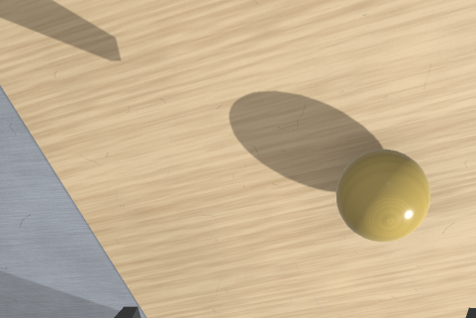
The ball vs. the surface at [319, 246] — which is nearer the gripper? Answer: the ball
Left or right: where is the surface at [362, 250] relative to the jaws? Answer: right
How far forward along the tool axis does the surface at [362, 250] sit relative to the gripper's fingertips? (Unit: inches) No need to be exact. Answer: approximately 3 inches
